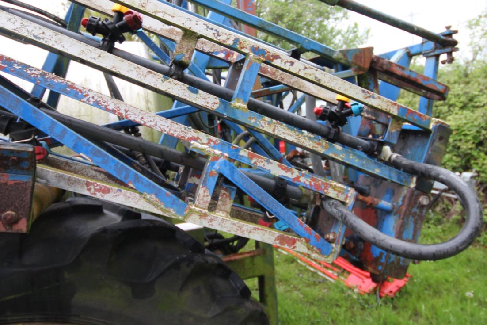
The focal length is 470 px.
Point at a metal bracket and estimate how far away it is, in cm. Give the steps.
Position in the image: (14, 187)
Opposite edges: (11, 232), (17, 144)
Size in the image = √((17 − 11)² + (232 − 144)²) = 88 px
Actual size ≈ 18.8 cm
Depth = focal length × actual size / size in the image = 470 × 18.8 / 88 = 100.4 cm
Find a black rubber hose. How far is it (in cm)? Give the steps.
Position in the image: (418, 247)
Opposite edges: (330, 214), (481, 212)
Size in the image = √((481 − 330)² + (214 − 212)²) = 151 px
Actual size ≈ 41.6 cm
Depth = focal length × actual size / size in the image = 470 × 41.6 / 151 = 129.5 cm
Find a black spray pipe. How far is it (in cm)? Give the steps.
Position in the image: (252, 104)
Opposite edges: (112, 51), (374, 150)
Size in the image = √((374 − 112)² + (150 − 51)²) = 280 px
Actual size ≈ 83.7 cm
Depth = focal length × actual size / size in the image = 470 × 83.7 / 280 = 140.5 cm
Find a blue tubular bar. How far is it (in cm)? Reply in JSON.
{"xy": [62, 133], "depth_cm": 106.1}
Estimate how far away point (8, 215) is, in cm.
98.2
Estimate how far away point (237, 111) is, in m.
1.188
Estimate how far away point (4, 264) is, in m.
1.014
